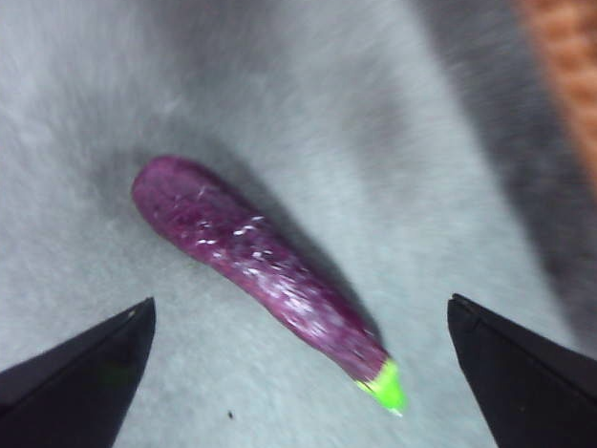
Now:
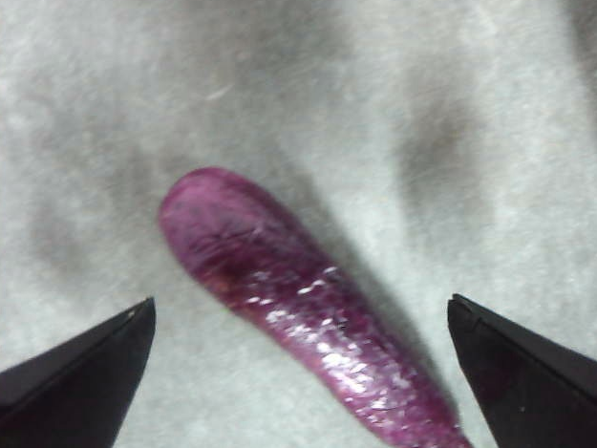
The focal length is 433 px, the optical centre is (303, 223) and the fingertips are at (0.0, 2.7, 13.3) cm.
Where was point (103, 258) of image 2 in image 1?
[95, 233]
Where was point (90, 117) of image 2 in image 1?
[80, 131]
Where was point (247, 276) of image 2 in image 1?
[196, 224]
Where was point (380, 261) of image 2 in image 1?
[307, 220]
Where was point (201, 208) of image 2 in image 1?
[160, 180]
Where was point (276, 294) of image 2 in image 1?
[218, 236]
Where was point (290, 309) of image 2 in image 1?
[229, 246]
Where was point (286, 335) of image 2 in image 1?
[228, 266]
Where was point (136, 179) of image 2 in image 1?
[115, 172]
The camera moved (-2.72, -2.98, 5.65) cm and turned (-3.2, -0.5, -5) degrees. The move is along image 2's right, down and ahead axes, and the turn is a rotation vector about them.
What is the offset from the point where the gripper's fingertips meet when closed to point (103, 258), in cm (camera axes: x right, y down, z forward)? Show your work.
Same point in image 1: (95, 233)
Lens distortion: small
Without the rotation = (95, 233) rotated by (3.2, 0.5, 5) degrees = (100, 191)
Disparity in y = 191 - 258 = -67 px
Pixels from centre = 191 - 223 = -32 px
Depth = (focal length * move down - pixels from centre * move ahead) / disparity = (433 * (-2.98) - (-32) * 5.65) / (-67) = (-1290.34 - (-180.8)) / (-67) = -1109.54 / (-67) = 16.6 cm
Right of the camera = (x - centre x) * depth / focal length = (103 - 303) * 16.6 / 433 = -7.7 cm
Down from the camera = (y - centre y) * depth / focal length = (258 - 223) * 16.6 / 433 = 1.3 cm
From the fingertips = (right, down, depth) - fingertips = (-7.7, 1.3, 16.6) - (0.0, 2.7, 13.3) = (-7.7, -1.4, 3.3) cm
Would the fingertips close on that exact spot? no
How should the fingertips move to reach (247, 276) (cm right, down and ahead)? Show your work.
Same point in image 1: (196, 224)
Lens distortion: small
Without the rotation = (196, 224) rotated by (3.2, 0.5, 5) degrees = (201, 191)
Disparity in y = 191 - 276 = -85 px
Pixels from centre = 191 - 223 = -32 px
Depth = (focal length * move down - pixels from centre * move ahead) / disparity = (433 * (-2.98) - (-32) * 5.65) / (-85) = (-1290.34 - (-180.8)) / (-85) = -1109.54 / (-85) = 13.1 cm
Right of the camera = (x - centre x) * depth / focal length = (247 - 303) * 13.1 / 433 = -1.7 cm
Down from the camera = (y - centre y) * depth / focal length = (276 - 223) * 13.1 / 433 = 1.6 cm
From the fingertips = (right, down, depth) - fingertips = (-1.7, 1.6, 13.1) - (0.0, 2.7, 13.3) = (-1.7, -1.1, -0.2) cm
Would the fingertips close on that exact spot? maybe
